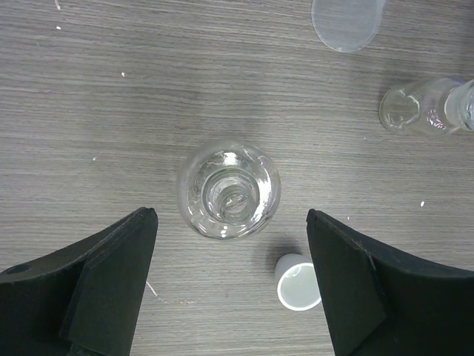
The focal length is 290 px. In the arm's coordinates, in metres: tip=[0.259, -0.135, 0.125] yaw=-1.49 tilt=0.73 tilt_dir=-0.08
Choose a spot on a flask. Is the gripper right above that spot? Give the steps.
Flask: at (229, 190)
Spot straight below the gripper: (221, 195)
Error right in the picture ≈ 0.005 m
Error up in the picture ≈ 0.004 m
Picture right, in the arm's axes = (cos(yaw), sin(yaw)) = (cos(-1.49), sin(-1.49)) = (0.081, -0.997)
Picture up, in the arm's axes = (-sin(yaw), cos(yaw)) = (0.997, 0.081)
Move = error right × picture right + error up × picture up = 0.005 × (0.081, -0.997) + 0.004 × (0.997, 0.081) = (0.004, -0.005) m
New position = tip + move = (0.259, -0.135) + (0.004, -0.005) = (0.263, -0.140) m
Distance to move = √(0.004² + (-0.005)²) = 0.006 m
Lined up (within 0.02 m)? 0.006 < 0.02, so yes
